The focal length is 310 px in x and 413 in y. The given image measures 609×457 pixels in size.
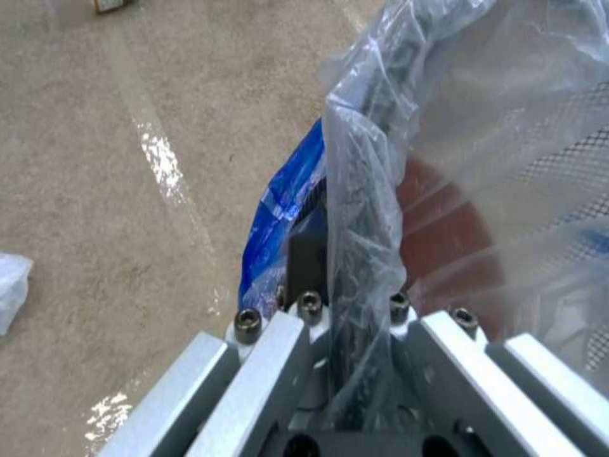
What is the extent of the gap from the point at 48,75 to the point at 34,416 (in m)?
0.432

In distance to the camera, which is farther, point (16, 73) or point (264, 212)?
point (16, 73)

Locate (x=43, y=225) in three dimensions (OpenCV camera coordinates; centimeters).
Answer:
(-37.8, -0.2, 44.1)

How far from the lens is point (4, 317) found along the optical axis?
37.4 centimetres

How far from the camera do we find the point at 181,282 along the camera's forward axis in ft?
1.479

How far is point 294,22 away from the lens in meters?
0.736

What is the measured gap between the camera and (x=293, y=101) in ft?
2.088

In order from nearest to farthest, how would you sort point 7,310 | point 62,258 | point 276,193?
1. point 276,193
2. point 7,310
3. point 62,258

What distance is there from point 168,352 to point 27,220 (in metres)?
0.254

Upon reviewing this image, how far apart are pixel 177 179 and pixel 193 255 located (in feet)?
0.360

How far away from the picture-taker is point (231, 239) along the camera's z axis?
49.2 cm

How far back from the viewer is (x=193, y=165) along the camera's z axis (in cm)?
53.0

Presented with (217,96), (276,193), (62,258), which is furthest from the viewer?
(217,96)

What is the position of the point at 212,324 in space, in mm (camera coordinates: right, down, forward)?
(-131, 103, 437)

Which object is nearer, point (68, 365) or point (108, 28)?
point (68, 365)

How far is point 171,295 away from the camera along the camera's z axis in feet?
1.446

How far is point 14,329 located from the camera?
38.5 centimetres

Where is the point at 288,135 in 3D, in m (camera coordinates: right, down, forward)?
(-0.034, -0.132, 0.600)

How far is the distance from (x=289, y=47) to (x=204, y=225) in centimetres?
38.7

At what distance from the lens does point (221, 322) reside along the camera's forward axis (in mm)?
440

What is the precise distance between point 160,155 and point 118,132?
0.080 metres

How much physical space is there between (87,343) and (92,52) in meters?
0.422

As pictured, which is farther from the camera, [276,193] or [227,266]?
[227,266]
